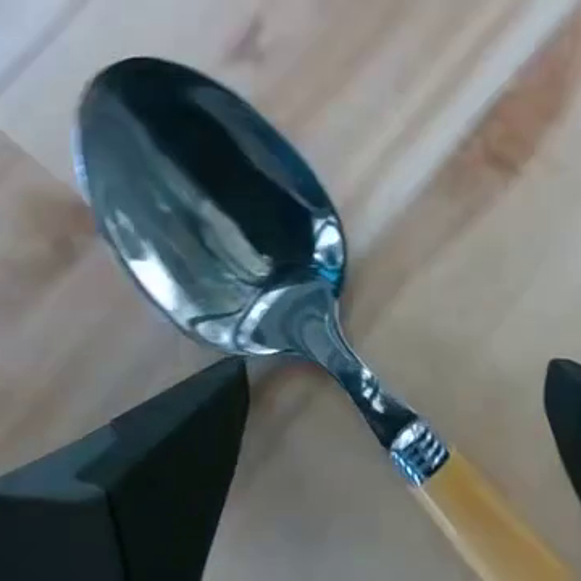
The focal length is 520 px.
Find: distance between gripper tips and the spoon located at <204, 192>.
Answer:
The gap is 0.056 m.
